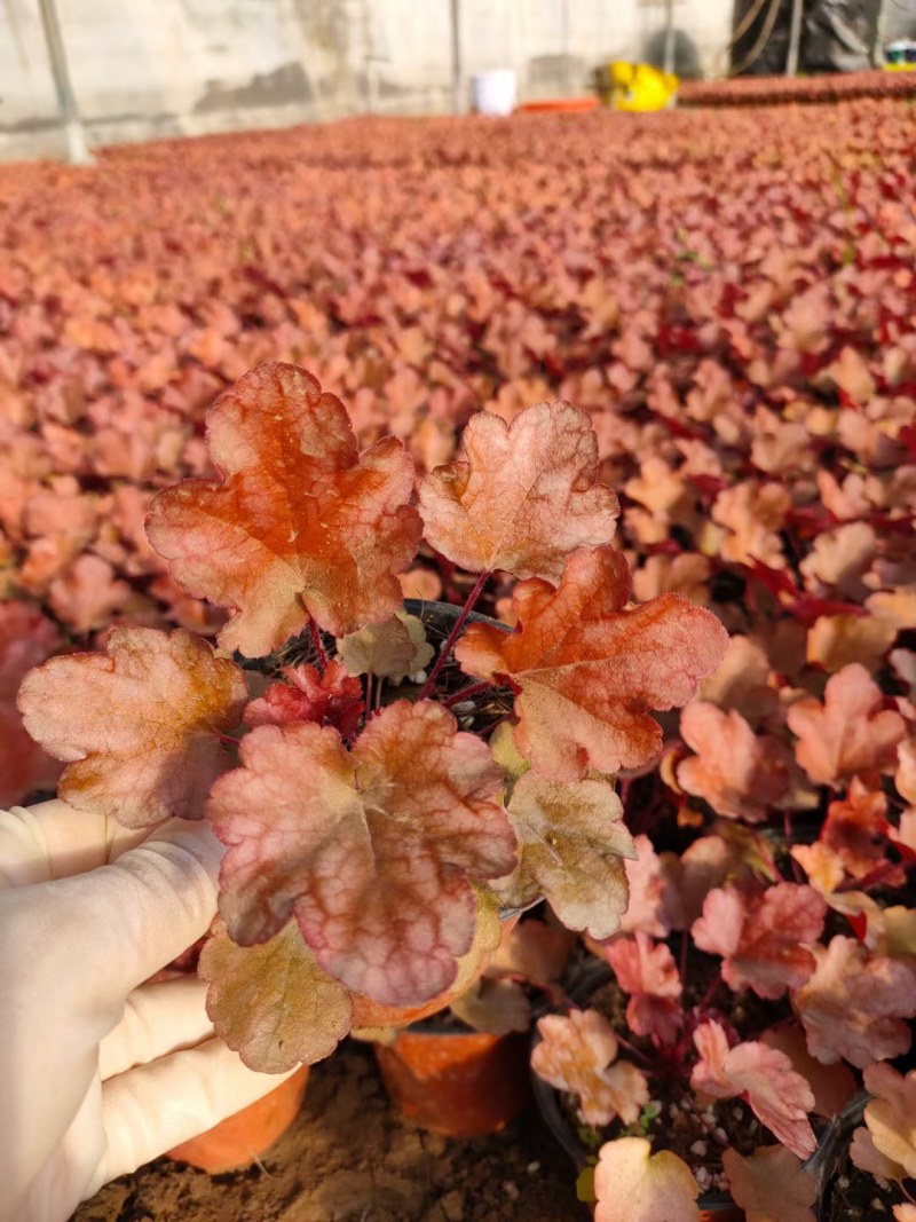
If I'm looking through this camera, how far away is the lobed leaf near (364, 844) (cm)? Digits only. 37.6
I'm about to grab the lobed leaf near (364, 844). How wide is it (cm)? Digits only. 7.4
